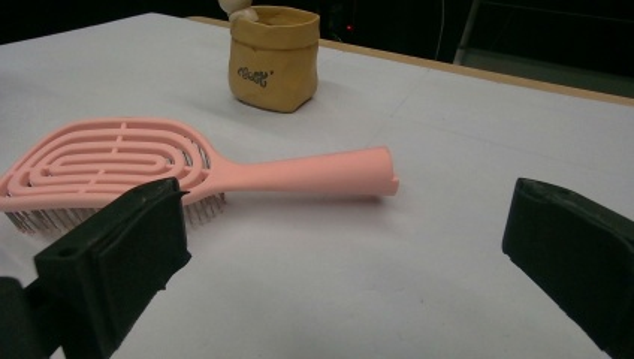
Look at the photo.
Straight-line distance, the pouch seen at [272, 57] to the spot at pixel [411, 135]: 13.4 centimeters.
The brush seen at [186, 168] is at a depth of 18.6 centimeters.
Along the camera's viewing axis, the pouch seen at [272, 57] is 27.0 centimeters out.
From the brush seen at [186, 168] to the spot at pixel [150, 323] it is 8.3 centimeters.
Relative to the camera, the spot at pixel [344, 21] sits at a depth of 191.8 centimeters.
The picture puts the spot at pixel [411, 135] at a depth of 27.7 centimeters.
